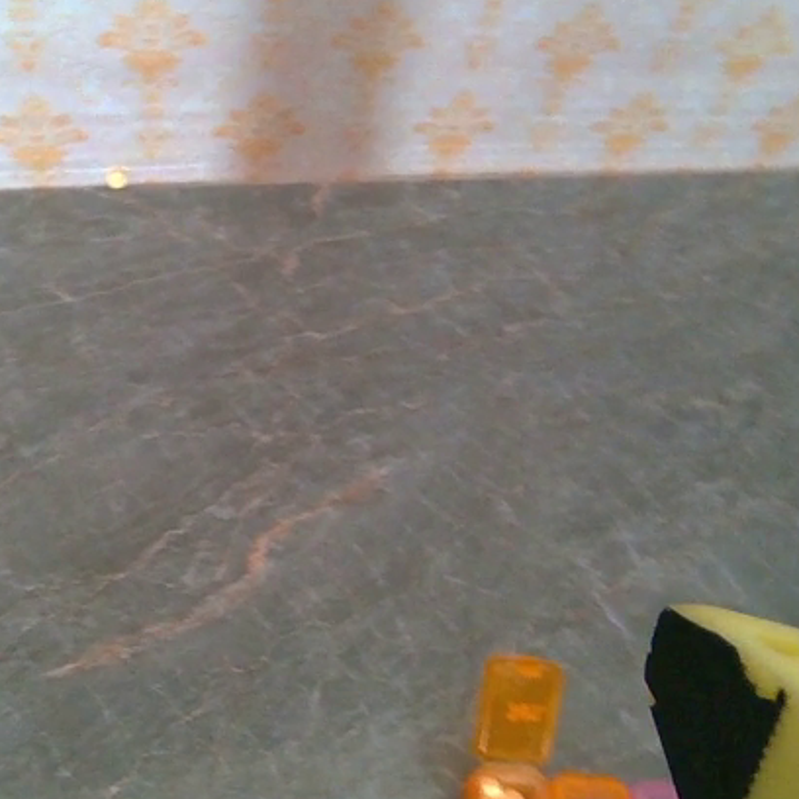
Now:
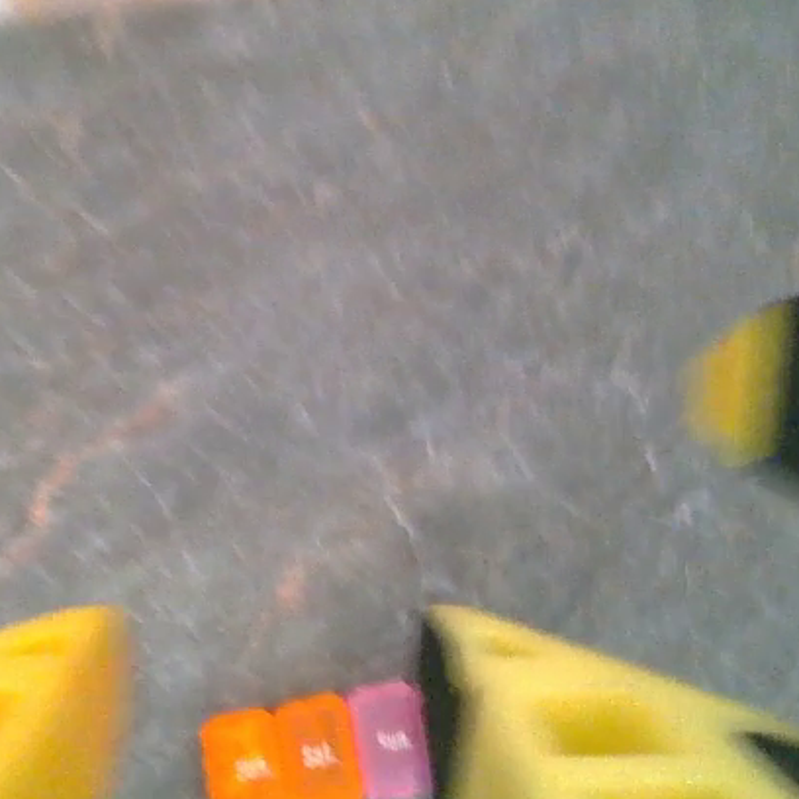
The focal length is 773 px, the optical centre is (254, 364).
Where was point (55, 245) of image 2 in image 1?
[276, 345]
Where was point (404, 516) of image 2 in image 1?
[615, 614]
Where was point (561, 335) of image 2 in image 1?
[752, 470]
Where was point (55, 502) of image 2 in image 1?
[273, 555]
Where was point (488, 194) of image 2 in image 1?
[663, 345]
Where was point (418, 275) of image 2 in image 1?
[604, 403]
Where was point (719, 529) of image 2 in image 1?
out of view
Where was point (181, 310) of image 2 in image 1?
[387, 407]
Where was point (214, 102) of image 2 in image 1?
[410, 254]
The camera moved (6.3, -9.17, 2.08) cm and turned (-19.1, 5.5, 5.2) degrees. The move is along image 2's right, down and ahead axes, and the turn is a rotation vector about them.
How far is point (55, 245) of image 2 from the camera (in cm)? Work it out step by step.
Same point in image 1: (276, 345)
Lens distortion: small
With the camera's turn undone = (276, 345) rotated by (19.1, -5.5, -5.2) degrees = (186, 76)
Shift in y = 76 - 245 = -169 px
Pixels from centre = 76 - 364 = -288 px
Depth = (focal length * move down - pixels from centre * move ahead) / shift = (773 * (-9.17) - (-288) * 2.08) / (-169) = (-7088.41 - (-599.04)) / (-169) = -6489.37 / (-169) = 38.4 cm
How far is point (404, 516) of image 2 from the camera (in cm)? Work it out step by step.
Same point in image 1: (615, 614)
Lens distortion: small
With the camera's turn undone = (615, 614) rotated by (19.1, -5.5, -5.2) degrees = (523, 317)
Shift in y = 317 - 516 = -199 px
Pixels from centre = 317 - 364 = -47 px
Depth = (focal length * move down - pixels from centre * move ahead) / shift = (773 * (-9.17) - (-47) * 2.08) / (-199) = (-7088.41 - (-97.76)) / (-199) = -6990.65 / (-199) = 35.1 cm
